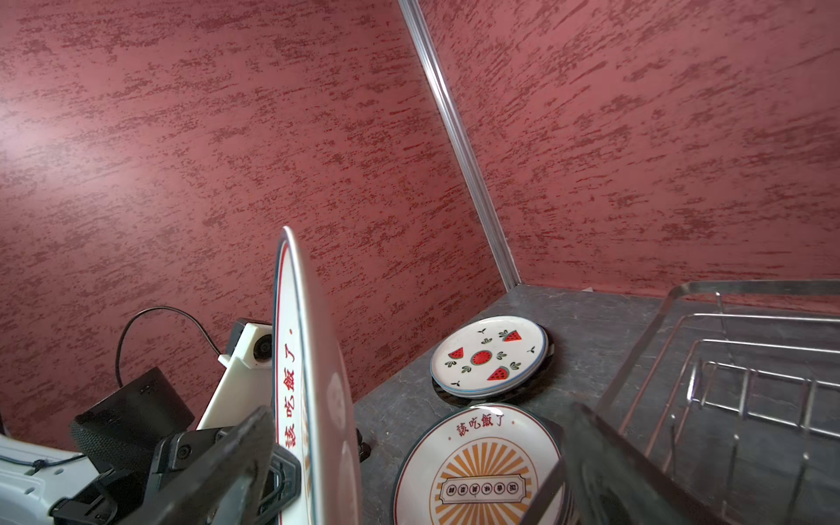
Robot self-check: advance 20 cm in gripper direction; still short of the dish rack at <722, 396>? Write 1 for yes and 0 for no.

0

How far sideways must you move the gripper to be aligned with the dish rack at <722, 396>?

I'd say 34.1 cm right.

